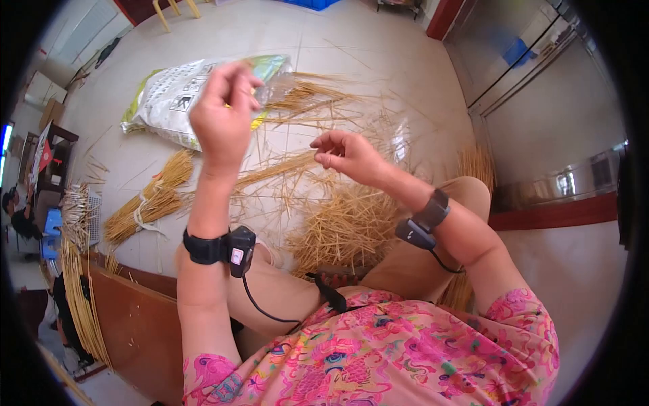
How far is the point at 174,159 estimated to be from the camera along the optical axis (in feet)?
2.423

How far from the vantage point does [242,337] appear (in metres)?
0.590

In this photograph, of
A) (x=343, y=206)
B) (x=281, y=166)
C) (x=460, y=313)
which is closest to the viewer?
(x=460, y=313)

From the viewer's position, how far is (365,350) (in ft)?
0.682

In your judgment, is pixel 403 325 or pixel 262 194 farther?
pixel 262 194

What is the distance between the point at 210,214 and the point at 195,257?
0.213 feet

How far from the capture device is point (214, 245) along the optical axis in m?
0.238

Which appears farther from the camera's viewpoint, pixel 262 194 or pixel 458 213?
pixel 262 194

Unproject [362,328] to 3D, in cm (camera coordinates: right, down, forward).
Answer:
(7.0, 20.4, 27.2)

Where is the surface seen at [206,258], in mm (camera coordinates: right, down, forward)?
(-141, 77, 231)

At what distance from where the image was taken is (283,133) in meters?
0.805

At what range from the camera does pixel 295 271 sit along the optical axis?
687 mm

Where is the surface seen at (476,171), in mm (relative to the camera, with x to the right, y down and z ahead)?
(655, -108, 663)

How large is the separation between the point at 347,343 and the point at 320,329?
5.9cm

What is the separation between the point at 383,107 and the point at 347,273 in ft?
2.267

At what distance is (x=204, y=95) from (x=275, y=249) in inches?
25.60

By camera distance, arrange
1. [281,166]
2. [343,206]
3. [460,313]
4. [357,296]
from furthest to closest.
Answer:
[281,166], [343,206], [357,296], [460,313]

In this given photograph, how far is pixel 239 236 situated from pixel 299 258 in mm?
524

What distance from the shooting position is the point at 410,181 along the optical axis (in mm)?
285

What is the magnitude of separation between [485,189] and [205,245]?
467mm

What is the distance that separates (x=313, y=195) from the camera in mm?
772

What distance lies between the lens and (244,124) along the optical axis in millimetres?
197
